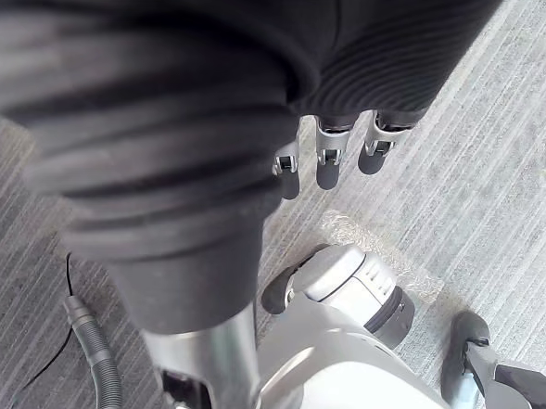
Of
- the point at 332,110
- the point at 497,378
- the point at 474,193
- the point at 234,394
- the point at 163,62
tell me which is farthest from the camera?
the point at 474,193

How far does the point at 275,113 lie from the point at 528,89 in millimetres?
787

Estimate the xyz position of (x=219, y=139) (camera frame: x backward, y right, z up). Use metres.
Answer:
(-0.053, -0.010, 0.012)

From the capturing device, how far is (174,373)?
6.5 cm

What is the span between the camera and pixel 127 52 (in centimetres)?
4.3

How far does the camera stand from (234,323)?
2.51 inches

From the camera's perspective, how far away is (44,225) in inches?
26.25

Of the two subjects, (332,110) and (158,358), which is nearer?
(158,358)

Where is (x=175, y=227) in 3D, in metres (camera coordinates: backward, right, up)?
(-0.051, -0.018, -0.004)

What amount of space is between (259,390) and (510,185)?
2.348 ft

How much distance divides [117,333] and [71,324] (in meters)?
0.092

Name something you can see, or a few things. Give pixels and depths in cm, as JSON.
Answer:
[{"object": "carpeted floor", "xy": [502, 172], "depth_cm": 59.1}]

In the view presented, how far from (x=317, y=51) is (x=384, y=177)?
1.930 feet

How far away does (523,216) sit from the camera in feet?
1.917

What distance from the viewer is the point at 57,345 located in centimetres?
64.5

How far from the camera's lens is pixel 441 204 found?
596 mm

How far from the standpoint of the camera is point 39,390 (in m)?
0.646
